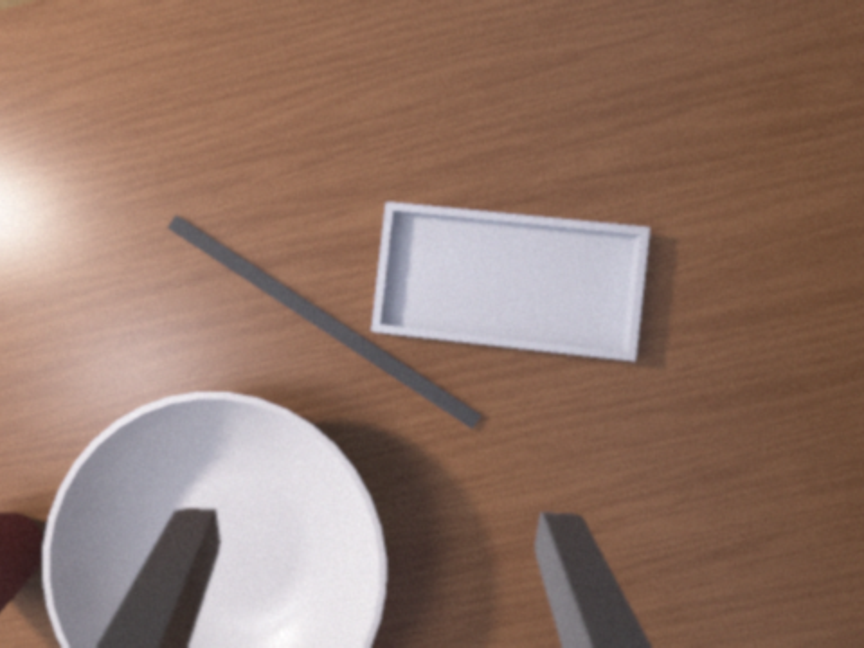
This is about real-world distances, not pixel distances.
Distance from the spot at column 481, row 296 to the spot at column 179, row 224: 162 mm
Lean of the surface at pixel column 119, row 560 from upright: 51°
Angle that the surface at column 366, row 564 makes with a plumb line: 34°
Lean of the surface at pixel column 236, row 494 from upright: 90°
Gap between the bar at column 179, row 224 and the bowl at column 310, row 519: 48 mm
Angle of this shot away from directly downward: 1°
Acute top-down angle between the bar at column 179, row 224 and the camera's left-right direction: 33°
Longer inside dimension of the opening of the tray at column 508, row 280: 121 mm
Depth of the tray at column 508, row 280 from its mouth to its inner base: 8 mm
